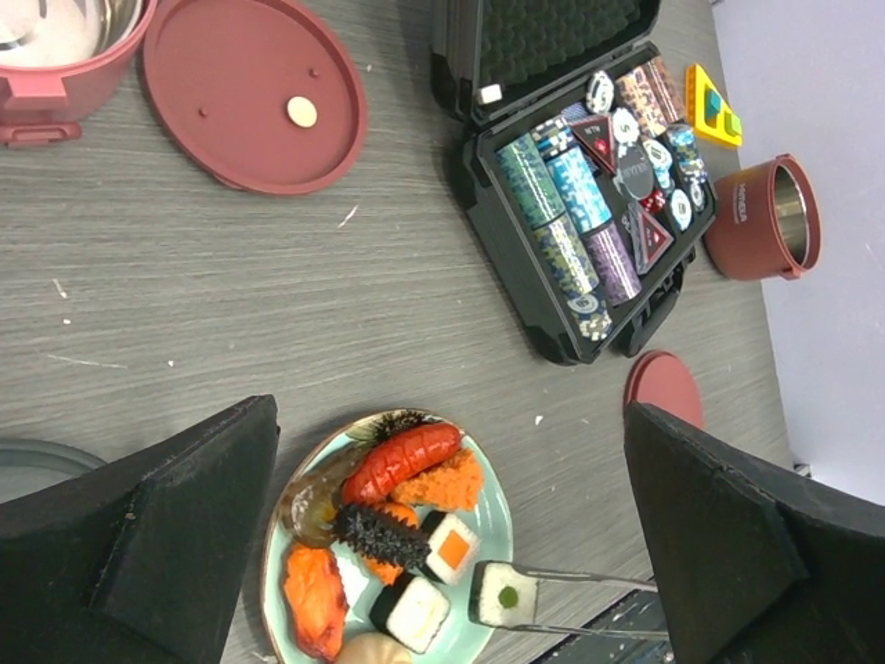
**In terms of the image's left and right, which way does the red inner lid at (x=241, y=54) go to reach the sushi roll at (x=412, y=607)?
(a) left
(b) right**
b

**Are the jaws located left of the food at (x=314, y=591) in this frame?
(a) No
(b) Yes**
a

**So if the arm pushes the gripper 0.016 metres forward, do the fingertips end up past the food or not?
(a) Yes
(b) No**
b

